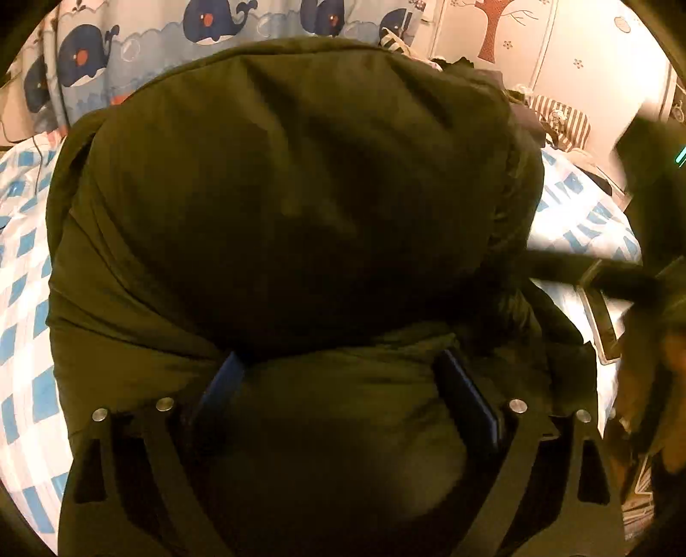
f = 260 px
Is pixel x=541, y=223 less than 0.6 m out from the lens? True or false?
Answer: true
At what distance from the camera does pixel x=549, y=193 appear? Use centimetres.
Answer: ~41.1 cm
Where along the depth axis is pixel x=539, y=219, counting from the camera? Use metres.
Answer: ~0.348 m
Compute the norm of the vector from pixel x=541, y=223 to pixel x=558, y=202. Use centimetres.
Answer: ~15.2 cm
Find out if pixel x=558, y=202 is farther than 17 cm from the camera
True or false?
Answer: true
